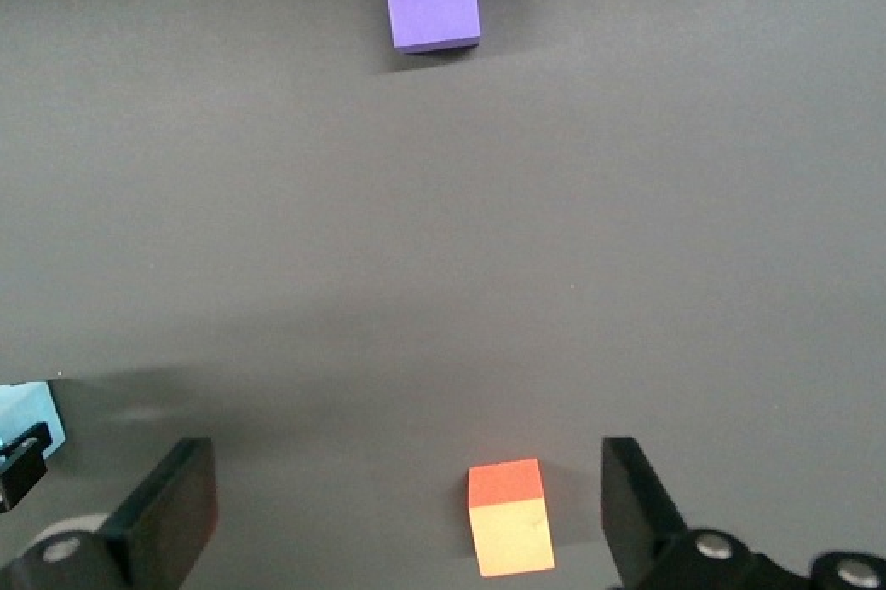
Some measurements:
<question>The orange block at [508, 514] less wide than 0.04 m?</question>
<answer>No</answer>
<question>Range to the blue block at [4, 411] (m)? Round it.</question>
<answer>0.53 m</answer>
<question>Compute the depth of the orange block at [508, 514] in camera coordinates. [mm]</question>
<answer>527 mm</answer>
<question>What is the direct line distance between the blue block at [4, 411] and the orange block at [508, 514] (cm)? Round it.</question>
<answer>41 cm</answer>
